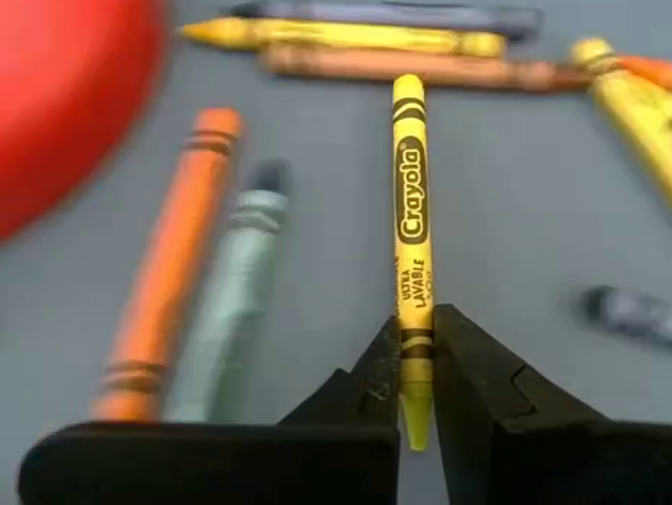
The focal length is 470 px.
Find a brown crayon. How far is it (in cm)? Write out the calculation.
Position in the image: (290, 59)
Edges: (261, 57), (588, 80)
Apparent span = sqrt((588 - 261)^2 + (80 - 57)^2) = 328 px
Real span: about 9.2 cm
Distance from the camera = focal length * real span / apparent span = 470 * 9.2 / 328 = 13.2 cm
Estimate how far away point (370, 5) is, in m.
0.141
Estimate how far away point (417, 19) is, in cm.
13.8
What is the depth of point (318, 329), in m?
0.111
